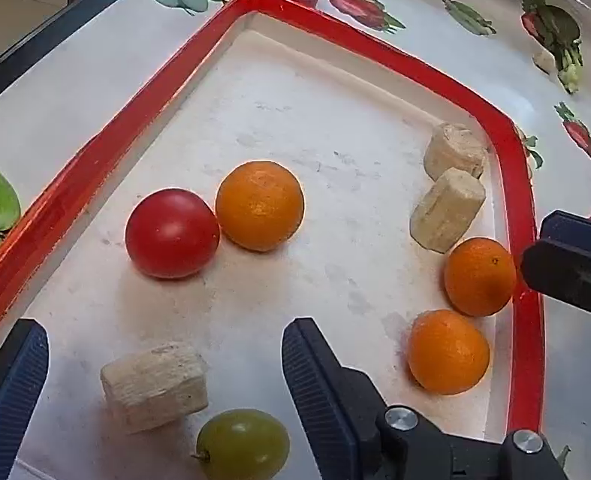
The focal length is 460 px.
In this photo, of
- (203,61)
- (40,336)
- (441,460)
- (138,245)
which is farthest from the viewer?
(203,61)

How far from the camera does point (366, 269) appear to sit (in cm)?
20.7

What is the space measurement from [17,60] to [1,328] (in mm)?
151

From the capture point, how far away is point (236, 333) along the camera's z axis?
0.17 meters

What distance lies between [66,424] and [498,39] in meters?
0.57

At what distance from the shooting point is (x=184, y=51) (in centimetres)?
20.4

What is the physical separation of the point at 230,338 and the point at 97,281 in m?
0.05

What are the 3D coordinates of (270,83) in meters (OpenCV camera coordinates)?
(-0.012, -0.090, 0.260)

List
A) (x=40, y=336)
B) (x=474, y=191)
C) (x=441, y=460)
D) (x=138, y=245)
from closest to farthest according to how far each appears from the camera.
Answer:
(x=441, y=460)
(x=40, y=336)
(x=138, y=245)
(x=474, y=191)

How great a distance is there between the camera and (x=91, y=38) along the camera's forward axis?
0.667 feet

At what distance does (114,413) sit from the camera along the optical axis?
12.1cm

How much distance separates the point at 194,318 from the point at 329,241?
0.240 ft

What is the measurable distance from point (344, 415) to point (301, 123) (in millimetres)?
188

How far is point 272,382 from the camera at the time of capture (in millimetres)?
161

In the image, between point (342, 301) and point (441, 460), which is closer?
point (441, 460)

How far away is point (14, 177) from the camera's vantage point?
156 mm

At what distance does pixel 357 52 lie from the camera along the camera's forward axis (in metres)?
0.29

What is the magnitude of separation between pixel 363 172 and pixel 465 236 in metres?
0.07

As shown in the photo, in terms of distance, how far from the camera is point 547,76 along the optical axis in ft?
1.60

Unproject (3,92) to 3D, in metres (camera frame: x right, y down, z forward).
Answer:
(-0.122, -0.064, 0.161)

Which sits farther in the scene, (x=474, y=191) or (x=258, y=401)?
(x=474, y=191)

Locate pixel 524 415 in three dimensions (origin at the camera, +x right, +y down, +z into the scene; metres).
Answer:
(0.103, 0.073, 0.171)
